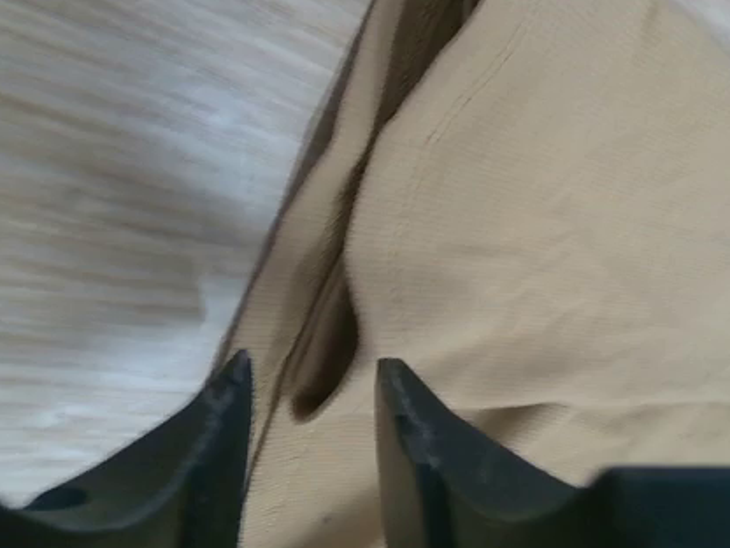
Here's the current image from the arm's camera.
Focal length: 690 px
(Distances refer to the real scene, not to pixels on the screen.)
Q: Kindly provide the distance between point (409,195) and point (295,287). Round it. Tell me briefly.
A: About 3 centimetres, straight-line.
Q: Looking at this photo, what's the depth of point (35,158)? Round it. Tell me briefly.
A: Around 12 centimetres.
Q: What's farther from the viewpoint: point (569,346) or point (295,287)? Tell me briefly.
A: Point (569,346) is the farther one.
